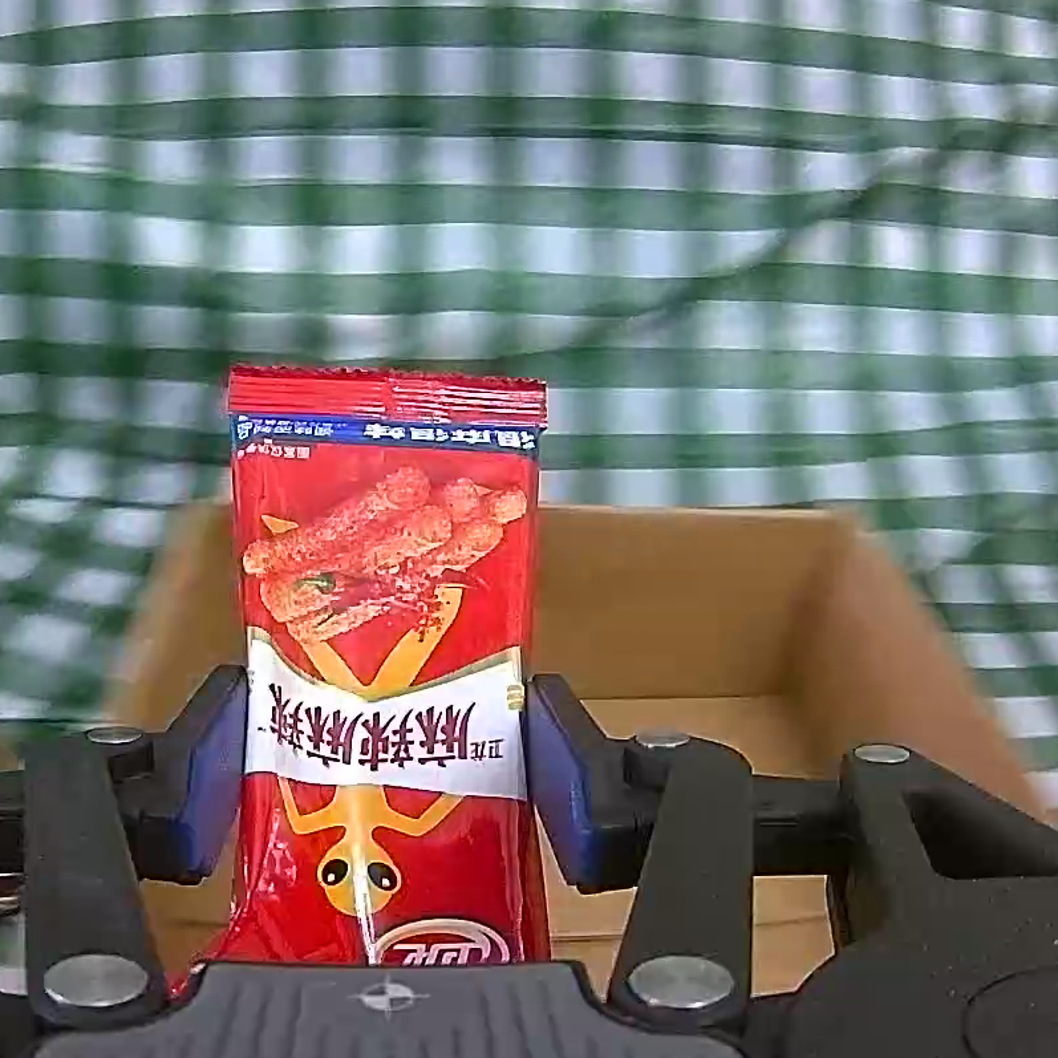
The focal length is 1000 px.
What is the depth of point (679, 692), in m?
0.441
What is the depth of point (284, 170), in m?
0.612
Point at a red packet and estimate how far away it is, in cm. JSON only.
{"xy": [388, 843], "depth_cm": 13.8}
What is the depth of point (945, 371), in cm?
58.5
